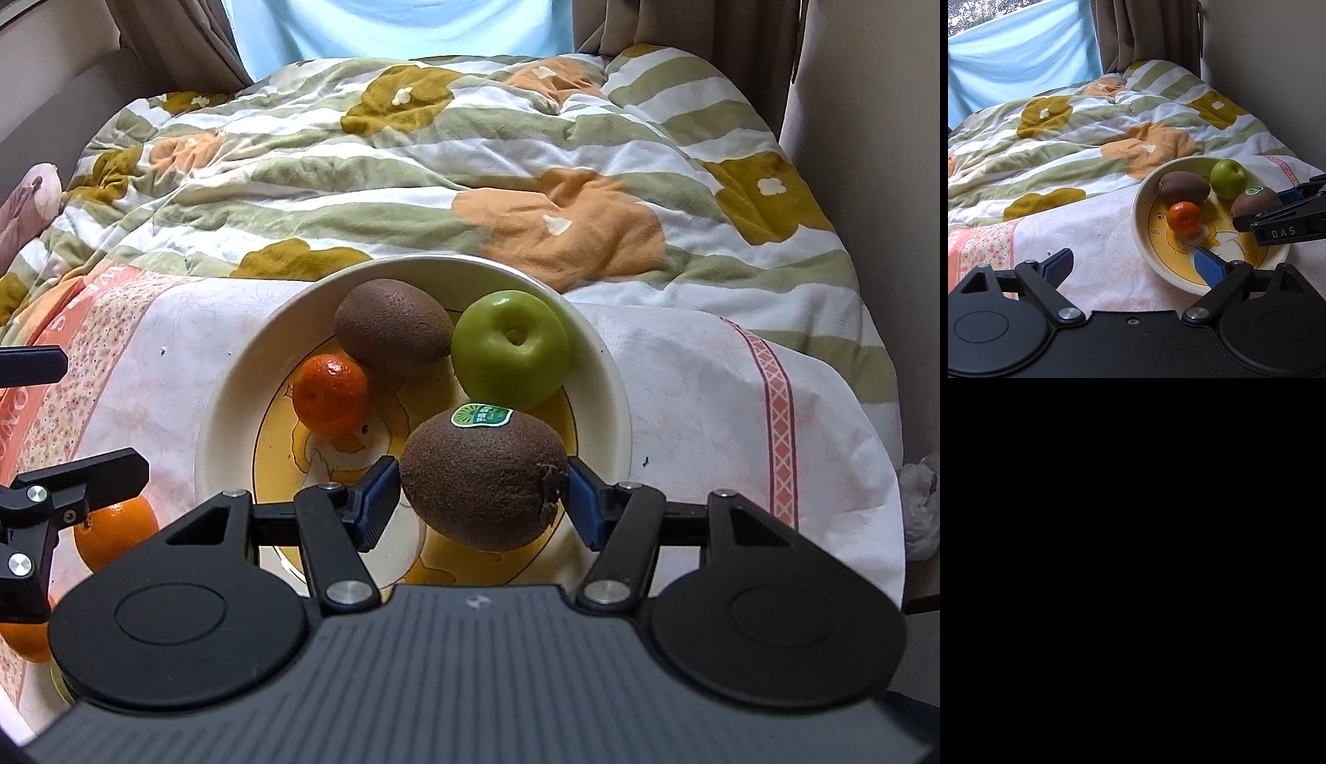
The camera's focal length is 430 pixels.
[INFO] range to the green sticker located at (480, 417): 0.131 m.
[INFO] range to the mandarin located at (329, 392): 0.189 m.
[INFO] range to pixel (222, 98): 1.116 m.
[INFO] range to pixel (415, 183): 0.639 m.
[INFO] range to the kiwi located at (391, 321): 0.204 m.
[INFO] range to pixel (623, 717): 0.033 m.
